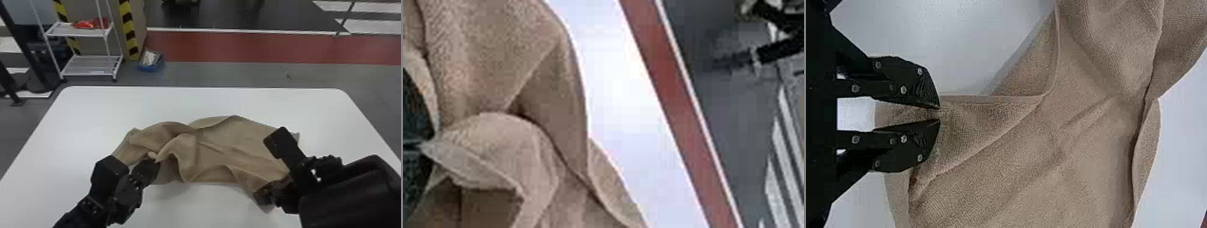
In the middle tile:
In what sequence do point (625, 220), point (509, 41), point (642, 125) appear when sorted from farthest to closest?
point (642, 125) → point (625, 220) → point (509, 41)

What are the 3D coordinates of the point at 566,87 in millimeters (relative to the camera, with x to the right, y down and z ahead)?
(-27, -19, 357)

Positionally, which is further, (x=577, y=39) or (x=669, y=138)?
(x=669, y=138)

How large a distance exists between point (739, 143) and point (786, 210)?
1558 mm

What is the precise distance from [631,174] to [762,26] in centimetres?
611.7

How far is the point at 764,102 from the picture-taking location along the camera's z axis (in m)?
5.379

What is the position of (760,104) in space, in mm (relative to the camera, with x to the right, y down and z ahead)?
(1657, -89, 5207)

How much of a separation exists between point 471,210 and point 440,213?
20 millimetres

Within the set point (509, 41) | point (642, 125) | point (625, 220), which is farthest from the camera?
point (642, 125)

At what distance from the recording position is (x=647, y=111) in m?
0.601

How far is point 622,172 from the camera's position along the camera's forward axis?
0.521m

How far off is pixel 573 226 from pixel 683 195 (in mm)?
277

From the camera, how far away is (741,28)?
5.159 meters

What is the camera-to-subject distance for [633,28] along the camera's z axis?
267.6 cm

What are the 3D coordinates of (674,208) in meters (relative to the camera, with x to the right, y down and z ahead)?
(0.090, 0.120, 0.614)

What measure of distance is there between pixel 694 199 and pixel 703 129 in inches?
109.00

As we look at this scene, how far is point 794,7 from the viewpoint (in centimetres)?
823.8

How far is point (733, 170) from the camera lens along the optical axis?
150.02 inches

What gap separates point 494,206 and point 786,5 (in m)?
8.757

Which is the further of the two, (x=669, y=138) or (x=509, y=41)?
(x=669, y=138)

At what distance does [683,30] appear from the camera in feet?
11.263

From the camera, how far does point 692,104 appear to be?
3.263 metres
